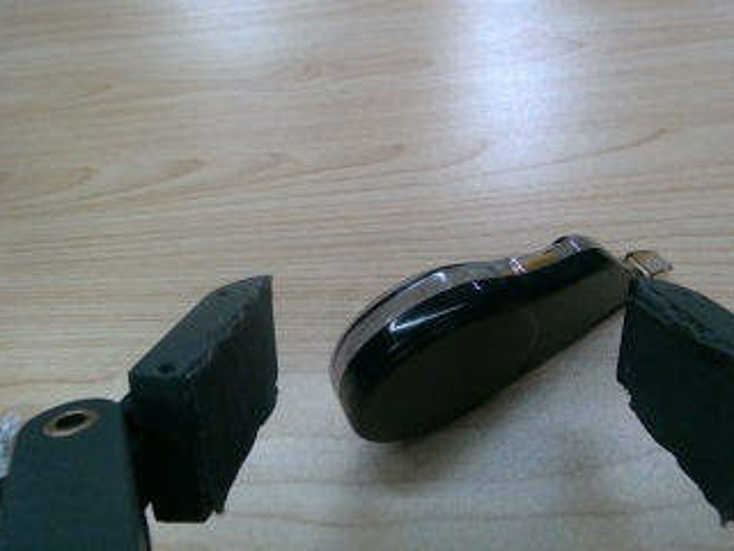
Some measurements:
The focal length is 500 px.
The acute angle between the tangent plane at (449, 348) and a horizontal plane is 81°.
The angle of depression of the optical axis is 54°.
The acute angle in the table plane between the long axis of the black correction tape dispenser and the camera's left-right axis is 24°.
